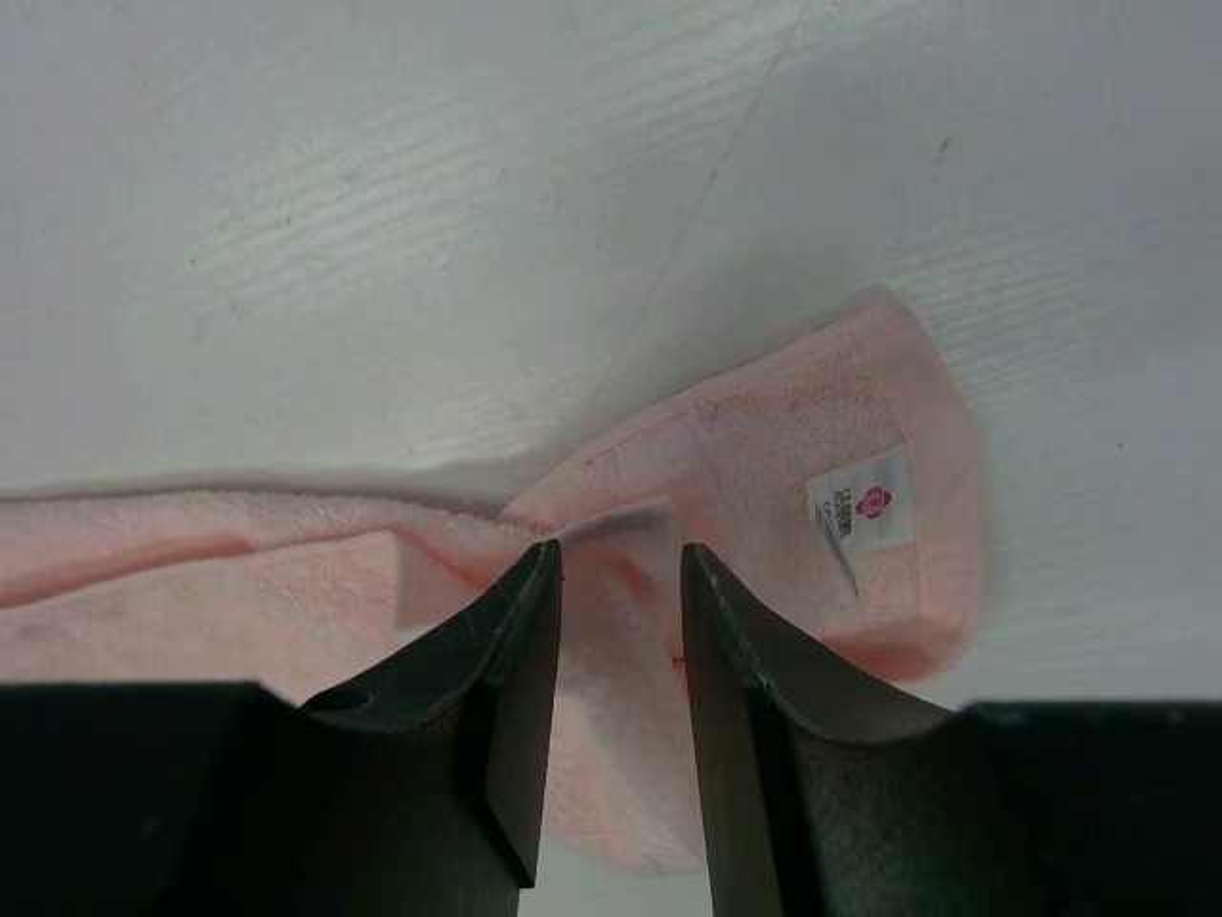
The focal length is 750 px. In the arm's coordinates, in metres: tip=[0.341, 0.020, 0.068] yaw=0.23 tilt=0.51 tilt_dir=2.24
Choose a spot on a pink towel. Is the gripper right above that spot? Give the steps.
Pink towel: at (821, 463)
Spot straight below the gripper: (672, 452)
Error right in the image ~ 0.039 m
Error up in the image ~ 0.000 m
Image right, in the arm's axes = (cos(yaw), sin(yaw)) = (cos(0.23), sin(0.23)) = (0.974, 0.228)
Image up, in the arm's axes = (-sin(yaw), cos(yaw)) = (-0.228, 0.974)
Move = error right * image right + error up * image up = 0.039 * (0.974, 0.228) + 0.000 * (-0.228, 0.974) = (0.038, 0.009) m
Target = tip + move = (0.341, 0.020) + (0.038, 0.009) = (0.379, 0.029) m
Length of the move = sqrt(0.038**2 + 0.009**2) = 0.039 m
Lined up (within 0.02 m)? 0.039 >= 0.02, so no
